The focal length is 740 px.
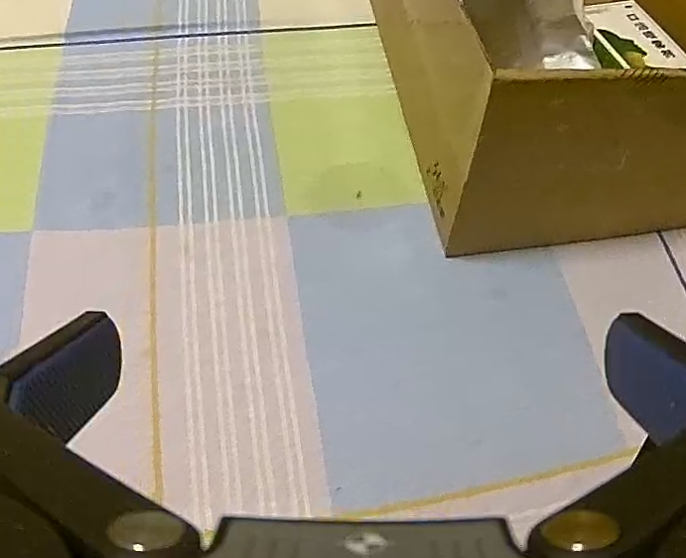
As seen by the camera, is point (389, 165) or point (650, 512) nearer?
point (650, 512)

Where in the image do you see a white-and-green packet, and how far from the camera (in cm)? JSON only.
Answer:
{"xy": [641, 44], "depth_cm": 43.0}

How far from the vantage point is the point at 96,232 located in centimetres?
39.5

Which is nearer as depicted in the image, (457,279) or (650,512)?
(650,512)

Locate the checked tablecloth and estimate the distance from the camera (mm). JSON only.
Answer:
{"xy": [2, 144], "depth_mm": 422}

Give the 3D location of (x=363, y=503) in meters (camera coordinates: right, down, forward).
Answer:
(0.009, 0.106, 0.330)

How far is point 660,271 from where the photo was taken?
40.8cm

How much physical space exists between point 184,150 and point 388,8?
0.546ft

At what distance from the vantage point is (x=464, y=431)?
35.2cm

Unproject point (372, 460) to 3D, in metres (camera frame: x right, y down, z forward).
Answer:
(0.013, 0.087, 0.342)

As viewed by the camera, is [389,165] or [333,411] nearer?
[333,411]

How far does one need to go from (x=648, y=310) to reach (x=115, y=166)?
324mm

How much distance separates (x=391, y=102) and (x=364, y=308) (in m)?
0.16

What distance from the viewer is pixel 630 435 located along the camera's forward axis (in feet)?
1.16

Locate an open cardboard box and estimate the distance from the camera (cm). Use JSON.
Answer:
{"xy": [578, 144], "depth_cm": 33.6}

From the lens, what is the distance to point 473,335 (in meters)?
0.38

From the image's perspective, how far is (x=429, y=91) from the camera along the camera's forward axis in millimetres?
394

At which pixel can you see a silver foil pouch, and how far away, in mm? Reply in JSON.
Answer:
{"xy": [527, 19], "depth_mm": 403}

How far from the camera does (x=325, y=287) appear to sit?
1.277 ft

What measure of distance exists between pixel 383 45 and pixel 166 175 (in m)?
0.18

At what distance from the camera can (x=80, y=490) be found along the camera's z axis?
0.225 feet
